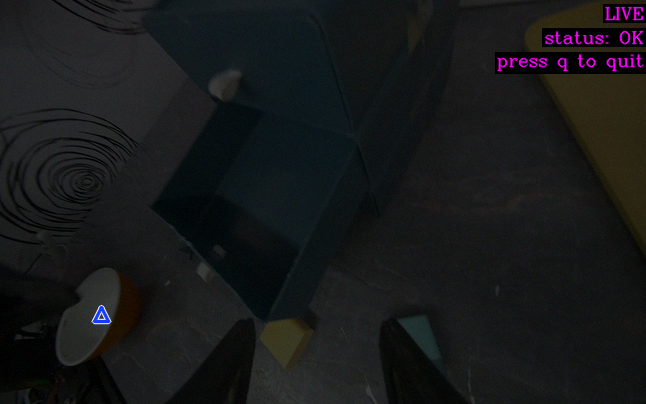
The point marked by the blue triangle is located 18in from the end effector's fingertips.
